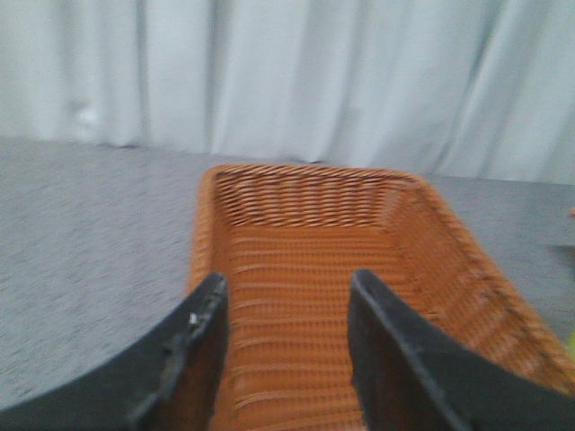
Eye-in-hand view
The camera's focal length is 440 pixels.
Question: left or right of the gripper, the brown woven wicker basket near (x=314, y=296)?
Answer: Right, no doubt.

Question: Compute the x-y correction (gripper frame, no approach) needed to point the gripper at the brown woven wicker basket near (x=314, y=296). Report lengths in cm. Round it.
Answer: It's 3 centimeters to the right and 14 centimeters down in the gripper's frame.

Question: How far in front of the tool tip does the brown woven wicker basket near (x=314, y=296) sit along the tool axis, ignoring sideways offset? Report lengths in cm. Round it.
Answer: 23 centimeters ahead.

